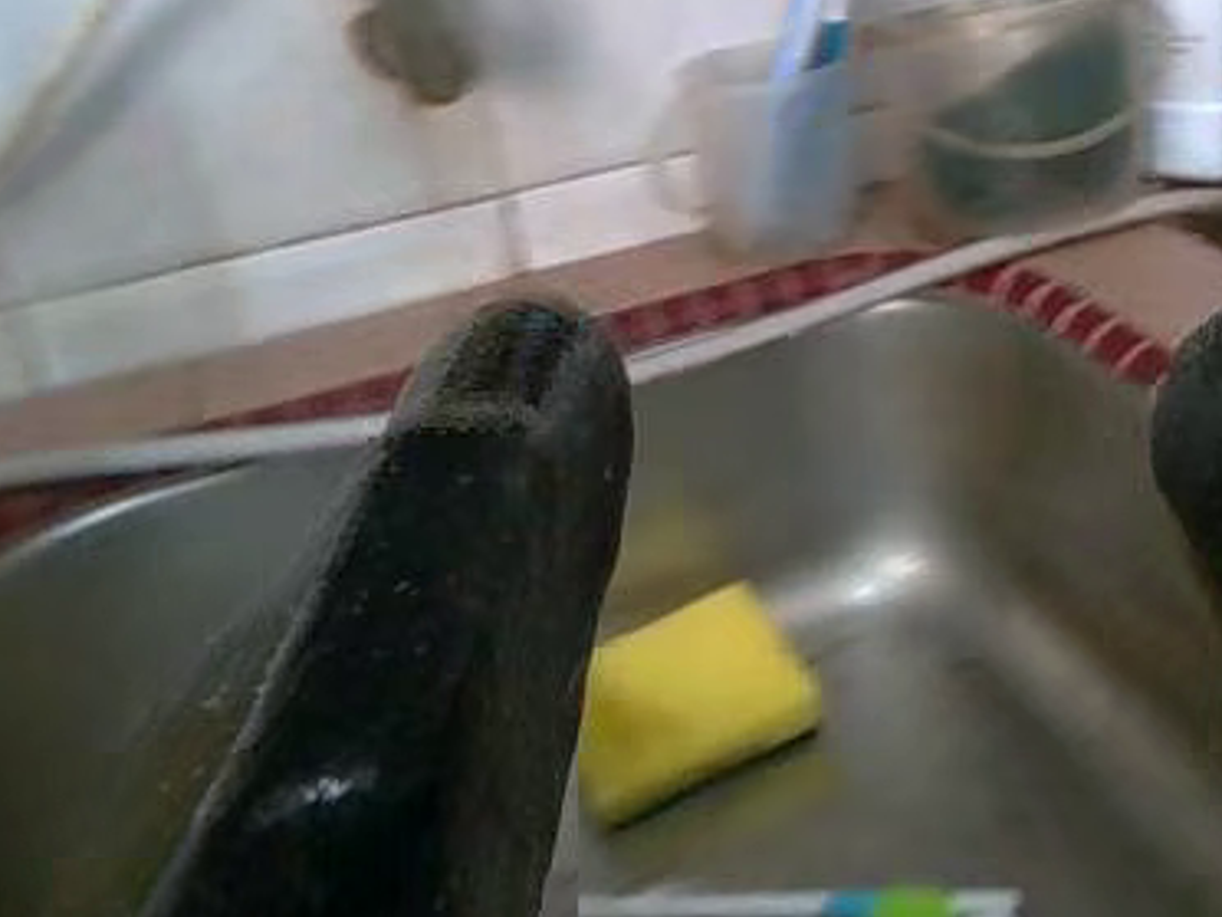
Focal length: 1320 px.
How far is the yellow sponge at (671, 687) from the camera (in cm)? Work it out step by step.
Actual span ~ 6.8 cm
Endpoints: (641, 625), (715, 779)
Span in pixels = sqrt((715 - 641)**2 + (779 - 625)**2) = 171 px
Depth = focal length * actual span / span in pixels = 1320 * 6.8 / 171 = 52.5 cm
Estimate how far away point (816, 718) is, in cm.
50.3
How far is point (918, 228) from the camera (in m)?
0.540
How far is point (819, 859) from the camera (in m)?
0.457
